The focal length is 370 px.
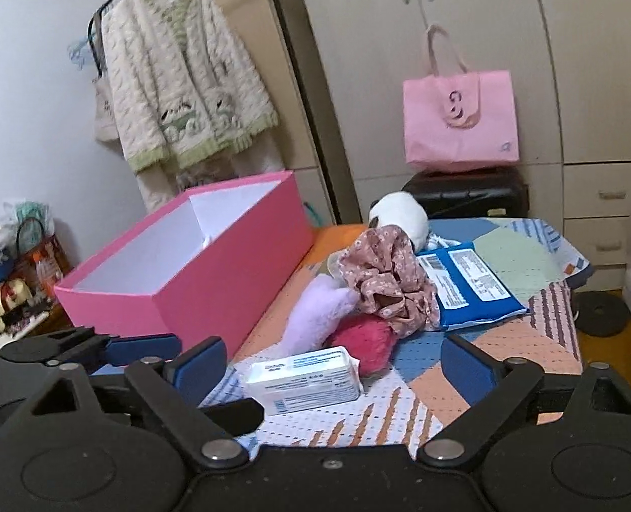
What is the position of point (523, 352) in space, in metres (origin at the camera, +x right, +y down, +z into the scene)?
(0.165, 0.077, 0.259)

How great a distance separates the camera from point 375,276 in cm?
29.5

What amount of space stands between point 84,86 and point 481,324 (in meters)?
1.72

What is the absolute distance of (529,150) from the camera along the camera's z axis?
95.8 centimetres

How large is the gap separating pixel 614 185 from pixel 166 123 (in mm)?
1395

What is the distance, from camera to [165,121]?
1.02 meters

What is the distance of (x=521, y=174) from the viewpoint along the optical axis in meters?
1.01

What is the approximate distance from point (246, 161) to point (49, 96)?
0.93m

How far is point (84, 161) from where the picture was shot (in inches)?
53.60

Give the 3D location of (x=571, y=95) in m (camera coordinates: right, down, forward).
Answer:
(0.726, -0.465, 0.818)

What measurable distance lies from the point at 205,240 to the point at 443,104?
2.370 feet

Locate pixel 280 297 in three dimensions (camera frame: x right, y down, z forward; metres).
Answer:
(-0.041, 0.049, 0.437)

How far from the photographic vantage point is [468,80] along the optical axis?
0.87 m

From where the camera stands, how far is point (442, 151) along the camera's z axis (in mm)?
936

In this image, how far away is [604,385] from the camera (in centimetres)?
6.7

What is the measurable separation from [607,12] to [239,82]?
47.37 inches

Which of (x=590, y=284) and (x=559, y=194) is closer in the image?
(x=559, y=194)

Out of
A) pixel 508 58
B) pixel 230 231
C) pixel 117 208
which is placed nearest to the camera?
pixel 230 231

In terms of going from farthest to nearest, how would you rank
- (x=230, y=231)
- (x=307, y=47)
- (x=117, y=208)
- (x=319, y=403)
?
(x=117, y=208)
(x=307, y=47)
(x=230, y=231)
(x=319, y=403)

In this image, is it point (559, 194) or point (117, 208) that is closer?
point (559, 194)

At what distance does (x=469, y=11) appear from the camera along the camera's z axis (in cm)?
82.3

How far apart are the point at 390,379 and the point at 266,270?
0.666 ft

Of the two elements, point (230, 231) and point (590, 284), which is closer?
point (230, 231)
